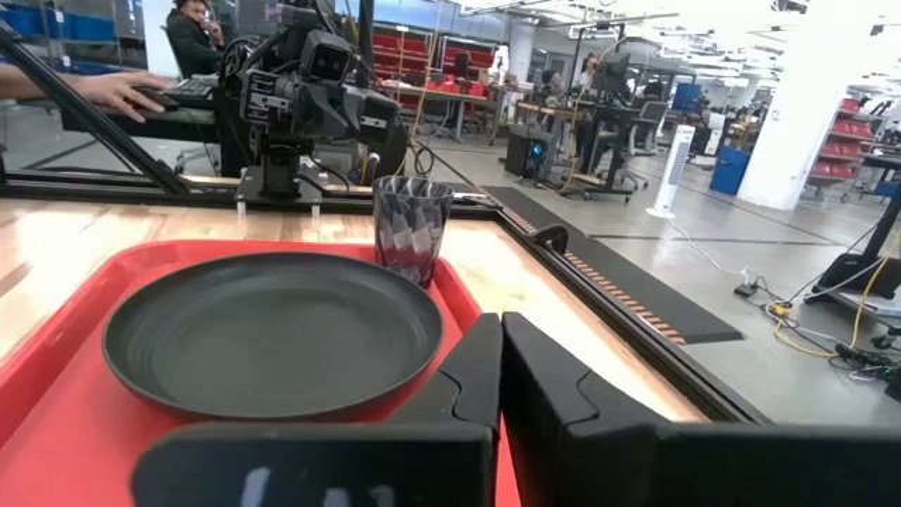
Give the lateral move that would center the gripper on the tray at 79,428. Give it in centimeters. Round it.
24 cm to the left
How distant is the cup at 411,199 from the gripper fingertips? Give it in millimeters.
roughly 379 mm
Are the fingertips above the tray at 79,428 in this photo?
yes
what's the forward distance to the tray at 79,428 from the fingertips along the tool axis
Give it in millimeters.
roughly 128 mm
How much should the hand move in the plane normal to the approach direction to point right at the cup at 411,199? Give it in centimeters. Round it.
6 cm to the left; 5 cm down
